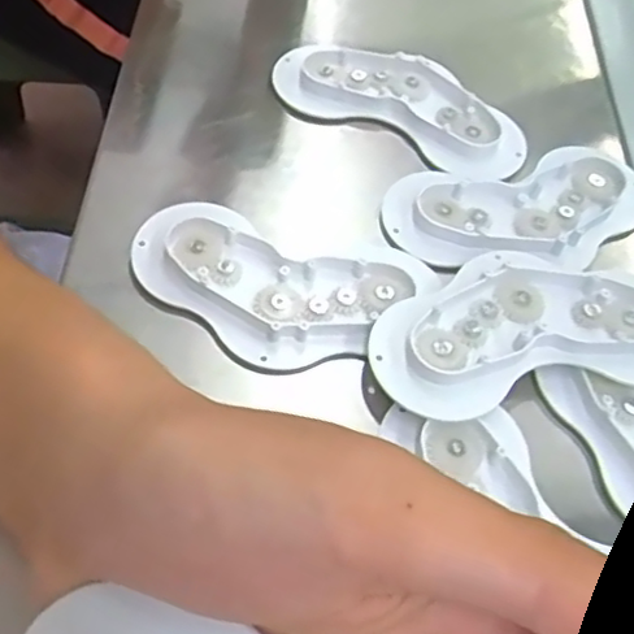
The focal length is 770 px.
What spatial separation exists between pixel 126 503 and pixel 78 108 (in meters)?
1.274

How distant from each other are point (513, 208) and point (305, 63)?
0.147m

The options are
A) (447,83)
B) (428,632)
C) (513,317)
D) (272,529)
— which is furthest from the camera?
(447,83)

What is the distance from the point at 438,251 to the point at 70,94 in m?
1.065

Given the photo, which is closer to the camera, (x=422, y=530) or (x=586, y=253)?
(x=422, y=530)

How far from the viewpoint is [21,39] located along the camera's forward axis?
791mm

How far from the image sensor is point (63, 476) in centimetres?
15.8

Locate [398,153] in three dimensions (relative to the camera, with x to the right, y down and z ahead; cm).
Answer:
(4.5, -9.0, 42.6)

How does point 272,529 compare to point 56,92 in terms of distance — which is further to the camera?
point 56,92

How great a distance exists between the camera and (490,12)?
28.35 inches

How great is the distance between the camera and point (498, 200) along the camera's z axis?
1.350ft

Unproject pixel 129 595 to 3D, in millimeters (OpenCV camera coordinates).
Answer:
(-37, 55, 153)

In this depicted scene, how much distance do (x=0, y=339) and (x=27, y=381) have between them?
0.024 m

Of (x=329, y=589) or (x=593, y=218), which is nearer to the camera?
(x=329, y=589)

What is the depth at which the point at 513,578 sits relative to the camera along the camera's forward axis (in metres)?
0.128

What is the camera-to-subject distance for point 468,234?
392mm

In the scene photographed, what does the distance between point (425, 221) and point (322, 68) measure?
0.415ft

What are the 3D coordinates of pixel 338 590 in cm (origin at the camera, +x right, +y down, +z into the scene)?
(0.4, 4.6, 13.2)

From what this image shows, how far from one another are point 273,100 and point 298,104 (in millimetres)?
16

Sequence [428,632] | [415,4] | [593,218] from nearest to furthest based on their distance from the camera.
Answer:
1. [428,632]
2. [593,218]
3. [415,4]

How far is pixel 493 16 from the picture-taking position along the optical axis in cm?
72.3

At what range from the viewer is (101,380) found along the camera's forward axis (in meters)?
0.162

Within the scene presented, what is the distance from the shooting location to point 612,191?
0.414 metres
